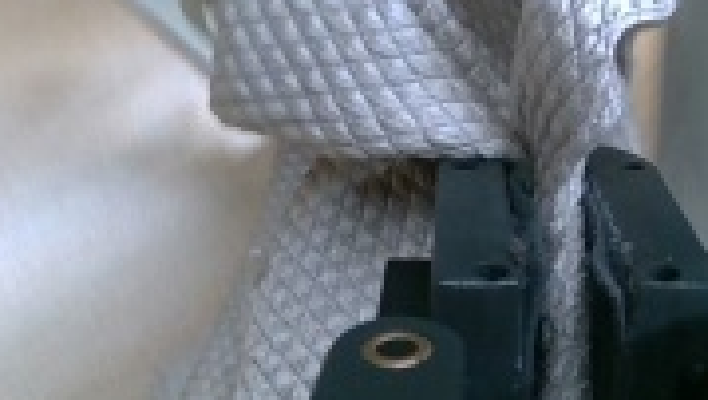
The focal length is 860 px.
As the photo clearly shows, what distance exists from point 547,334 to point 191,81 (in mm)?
147

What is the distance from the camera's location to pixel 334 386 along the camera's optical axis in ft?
0.220

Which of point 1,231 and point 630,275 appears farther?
point 1,231

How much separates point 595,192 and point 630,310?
0.058 ft

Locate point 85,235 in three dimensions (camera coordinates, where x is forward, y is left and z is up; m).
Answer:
(0.195, 0.058, -0.008)

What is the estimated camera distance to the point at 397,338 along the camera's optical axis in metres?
0.072

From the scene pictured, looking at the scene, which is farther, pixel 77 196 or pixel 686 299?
pixel 77 196

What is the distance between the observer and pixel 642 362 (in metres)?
0.073

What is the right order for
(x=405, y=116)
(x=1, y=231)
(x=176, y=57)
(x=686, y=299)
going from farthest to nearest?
(x=176, y=57) > (x=1, y=231) > (x=405, y=116) > (x=686, y=299)

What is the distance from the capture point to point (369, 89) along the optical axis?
0.098 meters

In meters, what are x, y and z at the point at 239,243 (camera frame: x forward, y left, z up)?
(0.201, 0.026, -0.010)

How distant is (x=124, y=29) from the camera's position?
214 millimetres

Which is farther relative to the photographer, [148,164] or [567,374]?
[148,164]

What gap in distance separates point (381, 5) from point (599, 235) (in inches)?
1.39

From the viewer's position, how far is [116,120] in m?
0.206

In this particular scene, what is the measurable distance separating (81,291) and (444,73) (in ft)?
0.395

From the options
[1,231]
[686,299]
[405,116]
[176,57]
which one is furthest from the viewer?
[176,57]

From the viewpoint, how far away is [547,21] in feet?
0.296

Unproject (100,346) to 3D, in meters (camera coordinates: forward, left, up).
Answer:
(0.188, 0.052, -0.030)

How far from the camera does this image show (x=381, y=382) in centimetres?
6.7

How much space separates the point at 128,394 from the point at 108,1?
0.310ft

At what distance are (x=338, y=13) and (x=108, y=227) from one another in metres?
0.115

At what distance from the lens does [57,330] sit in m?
0.188
